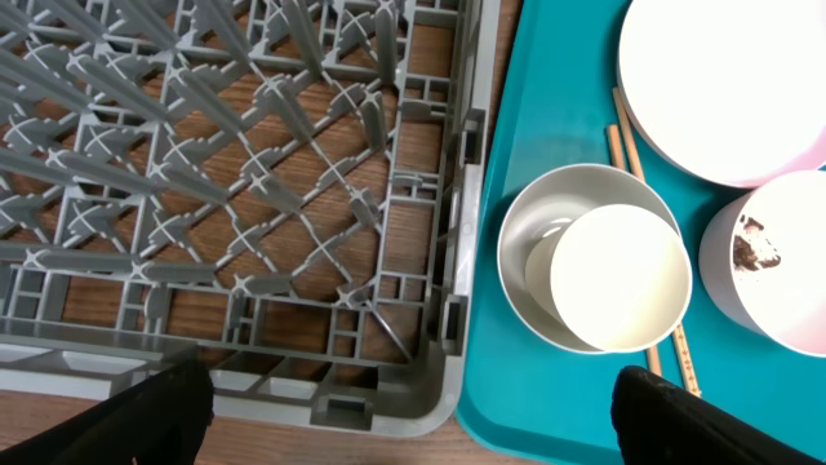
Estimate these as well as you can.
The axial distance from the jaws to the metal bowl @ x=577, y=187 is 20.5cm.
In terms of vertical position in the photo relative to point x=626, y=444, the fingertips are further up.
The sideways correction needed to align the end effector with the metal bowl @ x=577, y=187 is 11.4cm right.
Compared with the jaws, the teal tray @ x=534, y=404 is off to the right.
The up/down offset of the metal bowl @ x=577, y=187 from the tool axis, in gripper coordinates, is 2.7cm down.
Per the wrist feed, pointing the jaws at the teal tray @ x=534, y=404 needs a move down.
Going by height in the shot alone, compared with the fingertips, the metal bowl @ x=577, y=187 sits higher.
